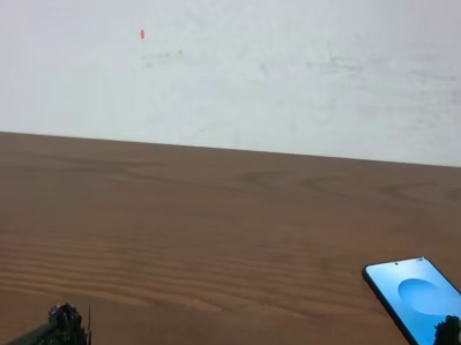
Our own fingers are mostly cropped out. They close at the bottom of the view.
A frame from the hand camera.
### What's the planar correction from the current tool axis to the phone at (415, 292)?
You'd move 14.1 cm to the right and 14.7 cm down.

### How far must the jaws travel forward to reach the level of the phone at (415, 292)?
20.2 cm along the approach axis.

